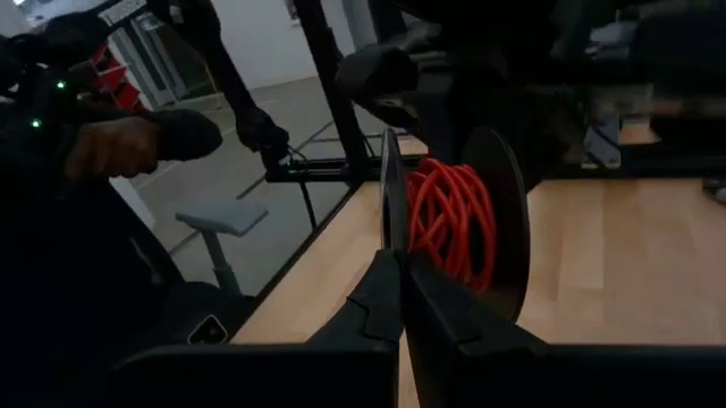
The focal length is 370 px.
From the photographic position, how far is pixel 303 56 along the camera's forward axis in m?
5.34

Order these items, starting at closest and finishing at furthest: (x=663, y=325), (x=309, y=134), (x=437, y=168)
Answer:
(x=437, y=168), (x=663, y=325), (x=309, y=134)

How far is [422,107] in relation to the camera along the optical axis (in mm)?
173

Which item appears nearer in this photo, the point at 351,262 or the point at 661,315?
the point at 661,315

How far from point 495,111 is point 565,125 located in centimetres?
2.9

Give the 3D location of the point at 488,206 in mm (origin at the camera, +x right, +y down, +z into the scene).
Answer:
(42, 0, 127)

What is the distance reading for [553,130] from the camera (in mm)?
153

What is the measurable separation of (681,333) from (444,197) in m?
0.35

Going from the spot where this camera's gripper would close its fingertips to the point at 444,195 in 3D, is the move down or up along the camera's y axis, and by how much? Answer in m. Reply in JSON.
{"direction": "up", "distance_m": 0.022}

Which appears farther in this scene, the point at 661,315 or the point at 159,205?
the point at 159,205

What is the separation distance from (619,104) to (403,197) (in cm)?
9.9

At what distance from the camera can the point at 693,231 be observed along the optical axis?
0.42 meters

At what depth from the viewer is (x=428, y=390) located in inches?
2.94

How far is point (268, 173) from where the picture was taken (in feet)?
2.94

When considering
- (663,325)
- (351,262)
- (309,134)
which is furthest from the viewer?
(309,134)

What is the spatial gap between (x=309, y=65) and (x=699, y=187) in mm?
5485

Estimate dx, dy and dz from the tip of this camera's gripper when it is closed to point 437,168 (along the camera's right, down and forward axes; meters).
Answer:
(0.015, -0.032, 0.022)

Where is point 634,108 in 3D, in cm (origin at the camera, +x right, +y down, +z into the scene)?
(10.1, -3.7, 13.8)

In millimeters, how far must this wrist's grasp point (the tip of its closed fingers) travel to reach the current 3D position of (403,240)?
10

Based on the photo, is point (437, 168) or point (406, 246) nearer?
point (406, 246)

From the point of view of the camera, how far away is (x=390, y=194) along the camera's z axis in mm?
117

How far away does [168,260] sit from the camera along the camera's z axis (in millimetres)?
935

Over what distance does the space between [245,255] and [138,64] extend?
441.9cm

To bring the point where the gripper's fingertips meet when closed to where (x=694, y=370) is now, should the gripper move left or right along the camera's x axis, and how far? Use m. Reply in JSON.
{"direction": "right", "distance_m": 0.020}

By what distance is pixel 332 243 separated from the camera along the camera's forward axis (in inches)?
24.04

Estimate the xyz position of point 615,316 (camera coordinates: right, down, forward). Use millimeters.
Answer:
(247, 110, 362)

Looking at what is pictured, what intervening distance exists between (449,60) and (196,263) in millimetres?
2359
